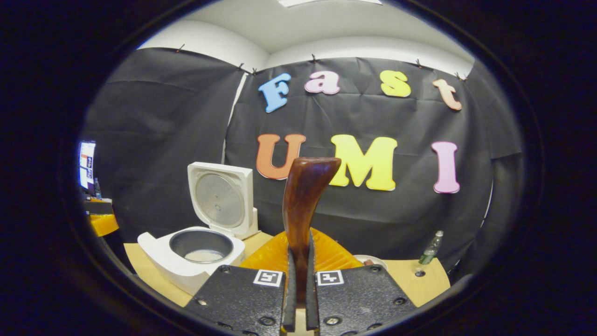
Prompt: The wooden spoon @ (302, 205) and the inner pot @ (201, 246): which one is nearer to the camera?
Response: the wooden spoon

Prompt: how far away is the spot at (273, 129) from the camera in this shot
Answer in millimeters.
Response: 872 millimeters

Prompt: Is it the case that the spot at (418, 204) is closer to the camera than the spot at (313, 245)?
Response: no

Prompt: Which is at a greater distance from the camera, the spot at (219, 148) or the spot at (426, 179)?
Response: the spot at (219, 148)

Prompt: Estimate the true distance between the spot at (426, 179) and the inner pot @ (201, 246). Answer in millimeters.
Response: 970 millimeters

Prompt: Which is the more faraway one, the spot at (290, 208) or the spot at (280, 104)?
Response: the spot at (280, 104)

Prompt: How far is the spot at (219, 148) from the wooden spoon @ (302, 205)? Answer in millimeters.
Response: 992 millimeters

